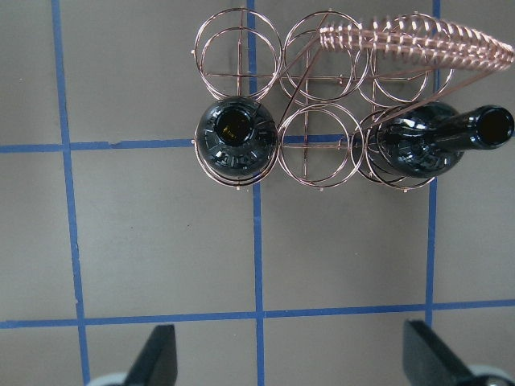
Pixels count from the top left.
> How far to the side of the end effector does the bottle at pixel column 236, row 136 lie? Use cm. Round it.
left: 3
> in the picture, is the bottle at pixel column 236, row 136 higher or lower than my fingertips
higher
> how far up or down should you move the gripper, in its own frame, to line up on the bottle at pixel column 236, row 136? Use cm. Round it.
up: 9
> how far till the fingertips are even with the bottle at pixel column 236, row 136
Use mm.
83
